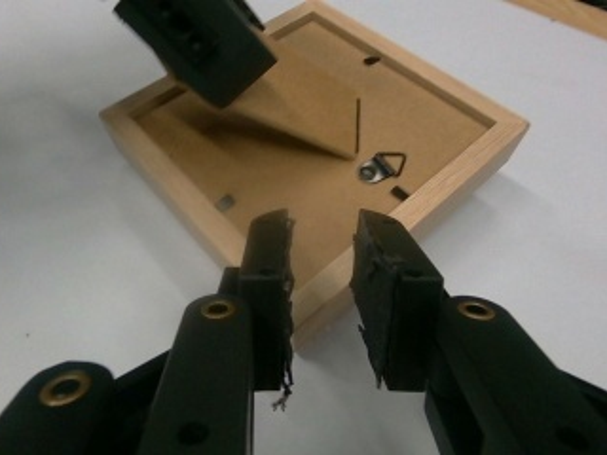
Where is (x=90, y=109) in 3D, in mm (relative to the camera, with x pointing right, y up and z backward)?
(-110, 61, -206)

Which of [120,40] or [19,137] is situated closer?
[19,137]

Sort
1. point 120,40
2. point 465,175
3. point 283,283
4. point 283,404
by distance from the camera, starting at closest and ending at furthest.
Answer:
point 283,283 → point 283,404 → point 465,175 → point 120,40

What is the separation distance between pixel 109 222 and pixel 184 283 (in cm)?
4.4

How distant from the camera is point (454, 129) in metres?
0.17

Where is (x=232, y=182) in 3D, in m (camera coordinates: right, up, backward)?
(-0.024, 0.015, -0.140)

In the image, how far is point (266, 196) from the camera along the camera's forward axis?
5.30 inches

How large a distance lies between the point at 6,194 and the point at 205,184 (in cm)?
9.7

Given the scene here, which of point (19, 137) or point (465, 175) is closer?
point (465, 175)

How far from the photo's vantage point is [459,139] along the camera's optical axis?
16.4 centimetres

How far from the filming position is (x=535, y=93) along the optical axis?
0.24 metres

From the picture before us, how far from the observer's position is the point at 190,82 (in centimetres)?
11.0

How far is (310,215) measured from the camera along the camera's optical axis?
0.12 m

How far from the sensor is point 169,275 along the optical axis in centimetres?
15.3

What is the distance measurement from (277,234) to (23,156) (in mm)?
160

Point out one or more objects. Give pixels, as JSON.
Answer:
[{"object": "metal hanger ring", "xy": [384, 169]}]

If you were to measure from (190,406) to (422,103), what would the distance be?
15.7 centimetres

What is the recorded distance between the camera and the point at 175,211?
148 mm
